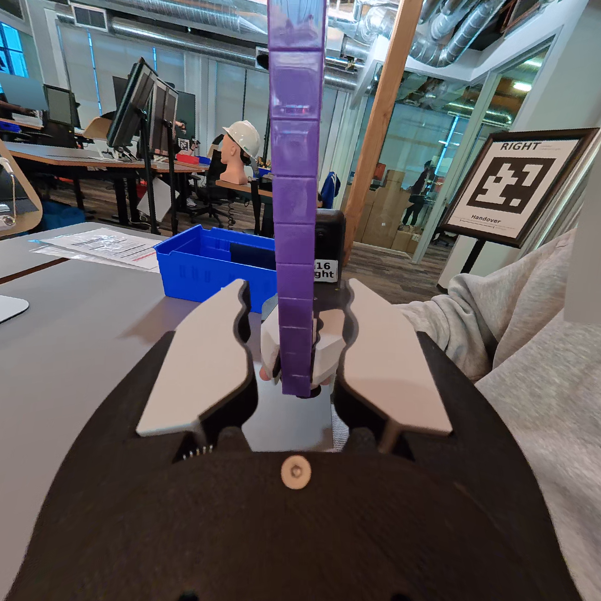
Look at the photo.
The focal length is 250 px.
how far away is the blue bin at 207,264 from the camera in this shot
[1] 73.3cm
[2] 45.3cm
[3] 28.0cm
[2]

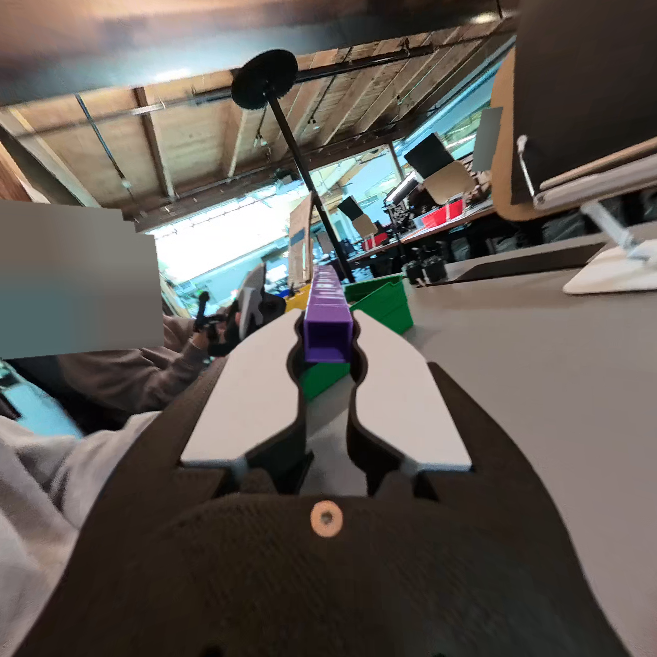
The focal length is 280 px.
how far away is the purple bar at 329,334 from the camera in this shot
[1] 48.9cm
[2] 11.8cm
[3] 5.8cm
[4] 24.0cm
[2]

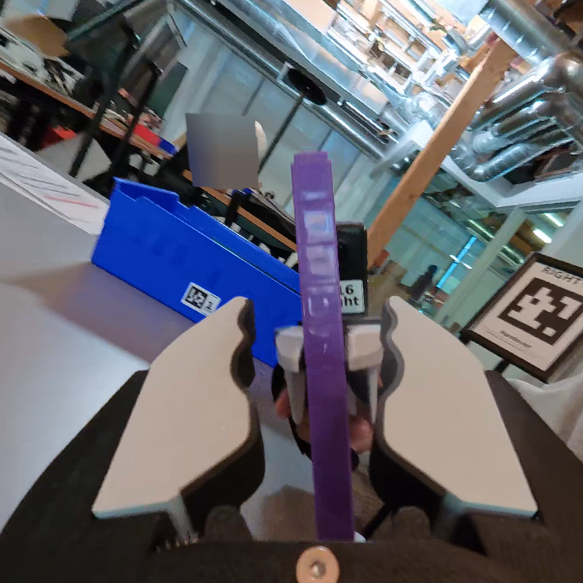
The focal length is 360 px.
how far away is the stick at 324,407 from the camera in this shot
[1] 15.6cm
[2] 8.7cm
[1]

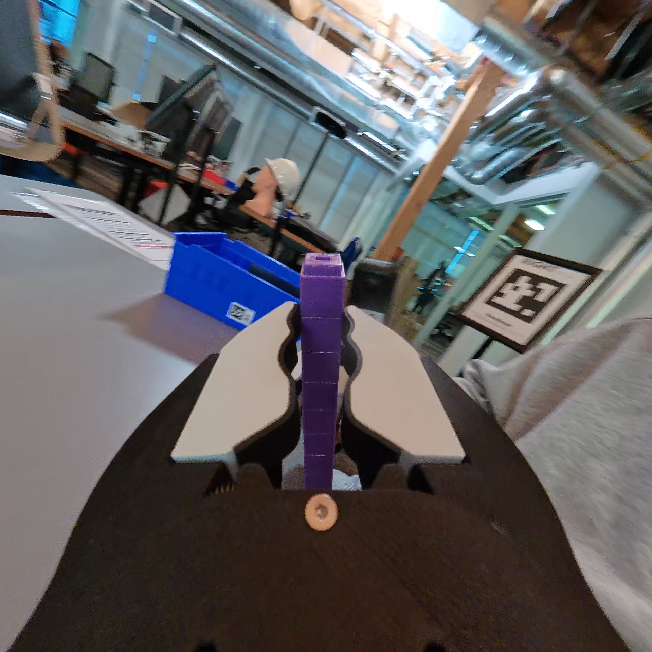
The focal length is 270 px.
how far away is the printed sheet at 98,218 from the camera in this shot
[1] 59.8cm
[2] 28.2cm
[1]

